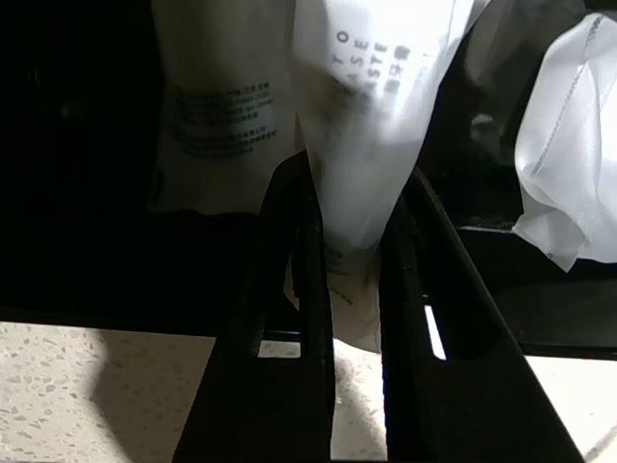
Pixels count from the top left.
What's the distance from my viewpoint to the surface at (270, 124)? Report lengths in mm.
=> About 146mm
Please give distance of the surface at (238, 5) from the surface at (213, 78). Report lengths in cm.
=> About 1.8cm
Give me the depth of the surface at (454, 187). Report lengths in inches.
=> About 7.0in
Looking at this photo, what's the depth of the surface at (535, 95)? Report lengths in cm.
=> About 13.1cm
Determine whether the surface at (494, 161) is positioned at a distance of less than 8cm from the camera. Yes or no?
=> No
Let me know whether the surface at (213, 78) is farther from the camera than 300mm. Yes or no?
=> No
